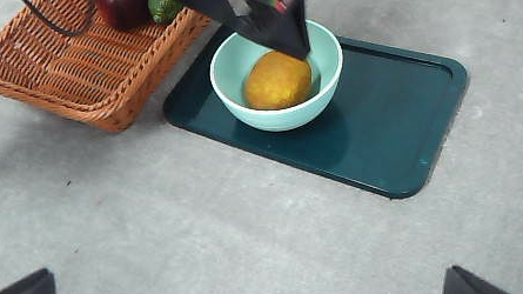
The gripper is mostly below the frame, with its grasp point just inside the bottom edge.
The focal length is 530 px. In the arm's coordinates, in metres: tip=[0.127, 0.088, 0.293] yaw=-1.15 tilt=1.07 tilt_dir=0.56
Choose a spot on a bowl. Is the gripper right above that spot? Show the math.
Bowl: pixel (229, 77)
Going straight down, the gripper lands: below the picture
Error right in the picture ~ -0.069 m
Error up in the picture ~ 0.313 m
Picture right, in the arm's axes = (cos(yaw), sin(yaw)) = (cos(-1.15), sin(-1.15)) = (0.408, -0.913)
Picture up, in the arm's axes = (-sin(yaw), cos(yaw)) = (0.913, 0.408)
Move = error right * picture right + error up * picture up = -0.069 * (0.408, -0.913) + 0.313 * (0.913, 0.408) = (0.258, 0.191) m
Goal = tip + move = (0.127, 0.088) + (0.258, 0.191) = (0.385, 0.279) m
Length of the move = sqrt(0.258**2 + 0.191**2) = 0.321 m
Lined up (within 0.02 m)? 0.321 >= 0.02, so no
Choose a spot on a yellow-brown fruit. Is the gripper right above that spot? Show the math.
Yellow-brown fruit: pixel (279, 81)
Going straight down, the gripper lands: below the picture
Error right in the picture ~ -0.023 m
Error up in the picture ~ 0.292 m
Picture right, in the arm's axes = (cos(yaw), sin(yaw)) = (cos(-1.15), sin(-1.15)) = (0.408, -0.913)
Picture up, in the arm's axes = (-sin(yaw), cos(yaw)) = (0.913, 0.408)
Move = error right * picture right + error up * picture up = -0.023 * (0.408, -0.913) + 0.292 * (0.913, 0.408) = (0.257, 0.140) m
Goal = tip + move = (0.127, 0.088) + (0.257, 0.140) = (0.384, 0.228) m
Length of the move = sqrt(0.257**2 + 0.140**2) = 0.293 m
Lined up (within 0.02 m)? 0.293 >= 0.02, so no
